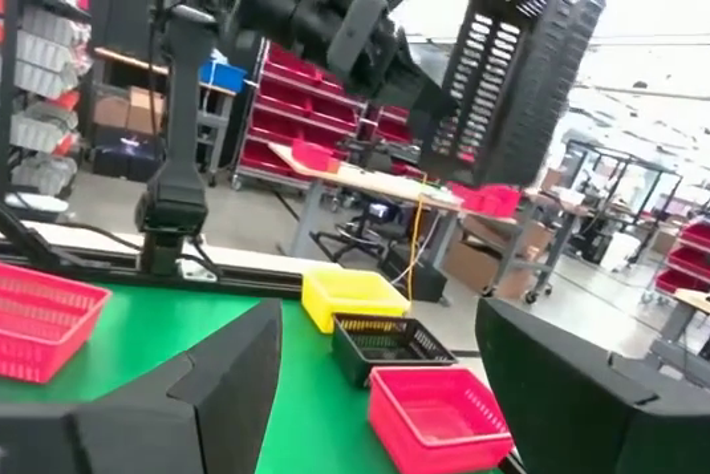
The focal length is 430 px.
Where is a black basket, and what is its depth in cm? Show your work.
Location: (376, 340)
Endpoints: (333, 351), (447, 351)
Apparent size = 447 - 333 = 114 px
Real size ~ 16.0 cm
Depth = focal length * real size / apparent size = 430 * 16.0 / 114 = 60.4 cm
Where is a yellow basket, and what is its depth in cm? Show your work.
Location: (345, 286)
Endpoints: (304, 306), (390, 284)
Apparent size = sqrt((390 - 304)**2 + (306 - 284)**2) = 89 px
Real size ~ 14.7 cm
Depth = focal length * real size / apparent size = 430 * 14.7 / 89 = 71.0 cm
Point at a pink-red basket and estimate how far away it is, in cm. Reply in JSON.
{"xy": [0, 307], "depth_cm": 45.2}
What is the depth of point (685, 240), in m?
3.964
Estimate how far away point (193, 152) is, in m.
0.595
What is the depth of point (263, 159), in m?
4.093
